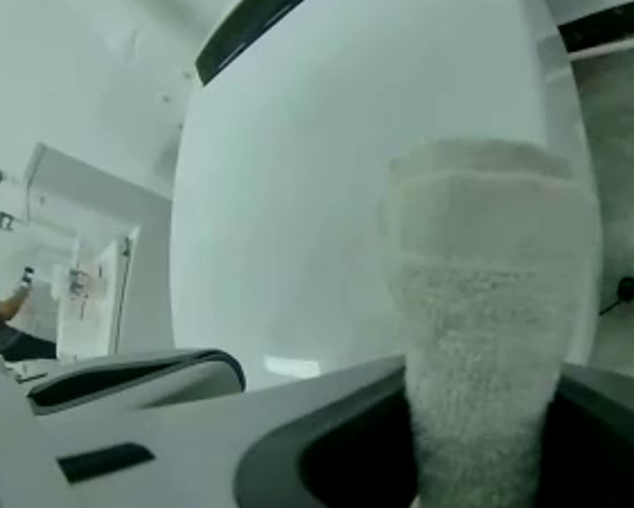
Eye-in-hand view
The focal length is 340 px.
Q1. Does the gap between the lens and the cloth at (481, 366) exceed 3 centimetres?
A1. yep

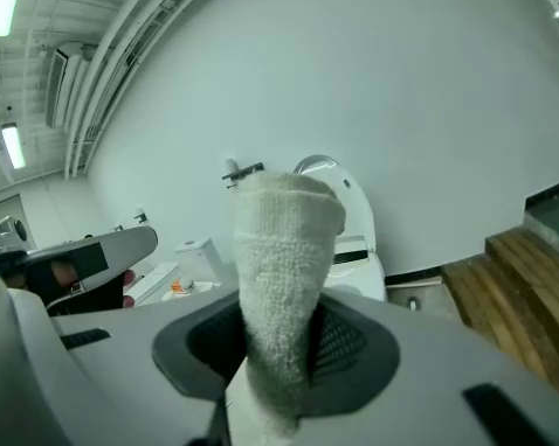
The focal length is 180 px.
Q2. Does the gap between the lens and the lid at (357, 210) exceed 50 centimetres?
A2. yep

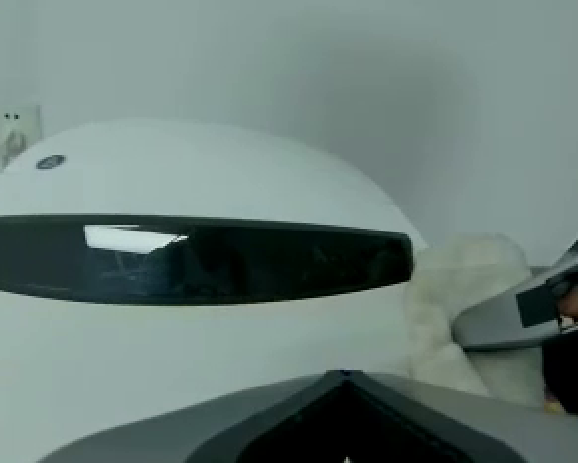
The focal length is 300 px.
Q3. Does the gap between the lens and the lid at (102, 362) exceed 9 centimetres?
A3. yep

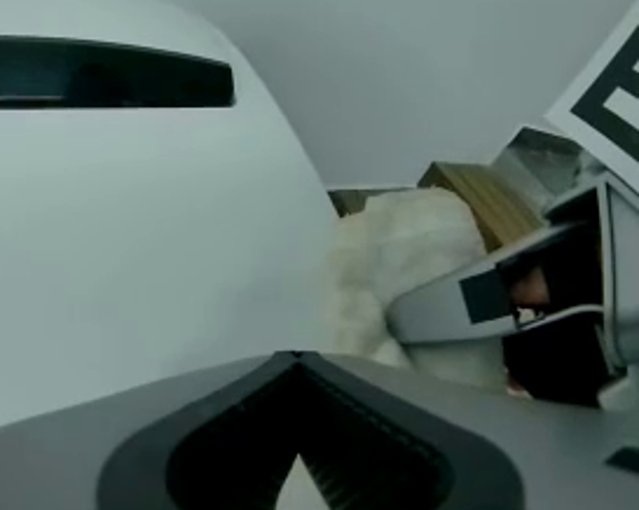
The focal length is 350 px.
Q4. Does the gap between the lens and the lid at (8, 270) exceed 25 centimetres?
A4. nope

